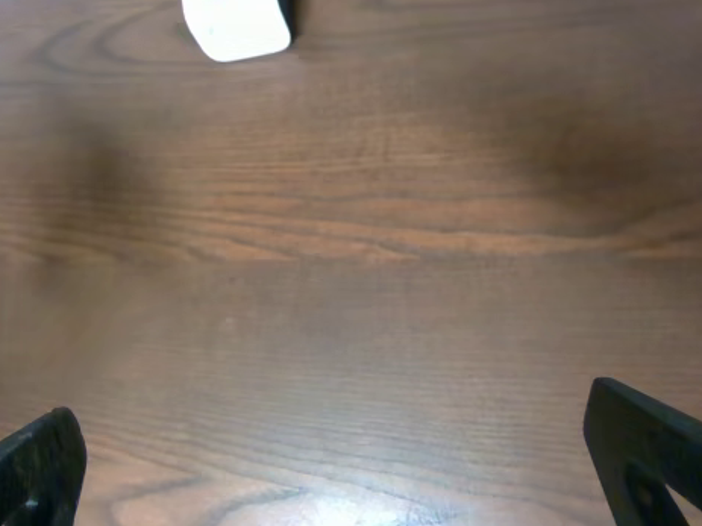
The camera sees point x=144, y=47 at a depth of 51.0 centimeters.
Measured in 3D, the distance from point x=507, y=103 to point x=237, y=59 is 25.8 centimeters.
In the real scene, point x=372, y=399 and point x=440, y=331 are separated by 7.3 centimeters, point to point.
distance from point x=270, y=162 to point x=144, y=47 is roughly 21.6 centimeters
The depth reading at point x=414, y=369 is 37.2 centimeters.
